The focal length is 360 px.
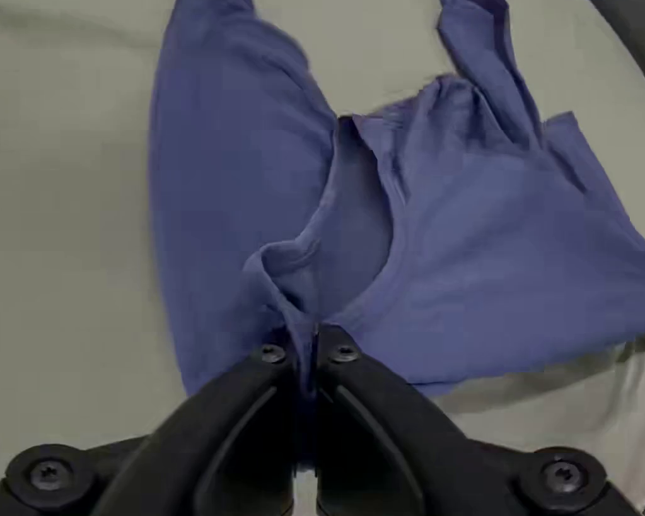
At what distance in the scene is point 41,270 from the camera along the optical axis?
0.588 feet

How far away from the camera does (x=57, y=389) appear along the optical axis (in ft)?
0.55

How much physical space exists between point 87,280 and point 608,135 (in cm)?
72.2

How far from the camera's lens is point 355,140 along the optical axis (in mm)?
220

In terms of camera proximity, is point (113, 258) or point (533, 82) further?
point (533, 82)

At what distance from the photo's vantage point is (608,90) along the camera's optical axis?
54.7 centimetres

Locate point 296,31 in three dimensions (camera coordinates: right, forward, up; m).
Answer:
(-0.024, 0.299, 0.217)

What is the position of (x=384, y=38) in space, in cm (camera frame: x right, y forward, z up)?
(7.2, 33.8, 23.7)

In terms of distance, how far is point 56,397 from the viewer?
0.17m

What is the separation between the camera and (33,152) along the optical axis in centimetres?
19.1

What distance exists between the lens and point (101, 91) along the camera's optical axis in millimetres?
218

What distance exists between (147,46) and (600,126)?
668 mm

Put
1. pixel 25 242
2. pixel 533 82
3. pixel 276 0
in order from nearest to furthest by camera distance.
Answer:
1. pixel 25 242
2. pixel 276 0
3. pixel 533 82

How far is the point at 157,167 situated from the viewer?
0.18 metres

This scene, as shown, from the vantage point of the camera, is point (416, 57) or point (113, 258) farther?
point (416, 57)

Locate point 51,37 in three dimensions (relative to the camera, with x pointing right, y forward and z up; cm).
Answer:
(-24.1, 21.1, 17.9)

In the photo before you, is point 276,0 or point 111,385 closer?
point 111,385

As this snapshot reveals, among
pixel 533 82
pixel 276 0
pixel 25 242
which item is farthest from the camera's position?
pixel 533 82

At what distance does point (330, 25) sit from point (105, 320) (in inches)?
13.34

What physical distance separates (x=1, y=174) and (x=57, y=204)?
0.180 feet

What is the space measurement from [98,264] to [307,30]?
28.5 cm

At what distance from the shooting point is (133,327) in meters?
0.19

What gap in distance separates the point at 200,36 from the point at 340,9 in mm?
193
